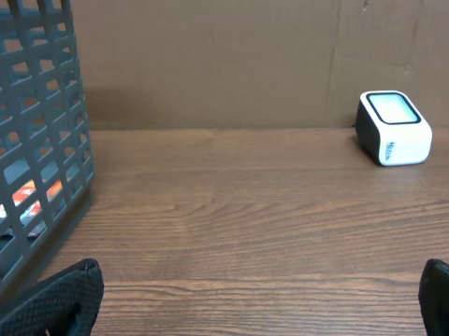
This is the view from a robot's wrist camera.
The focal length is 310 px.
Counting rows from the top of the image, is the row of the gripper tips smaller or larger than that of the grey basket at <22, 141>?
Larger
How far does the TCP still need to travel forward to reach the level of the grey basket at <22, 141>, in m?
Approx. 0.15 m
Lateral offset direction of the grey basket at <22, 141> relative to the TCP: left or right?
Left
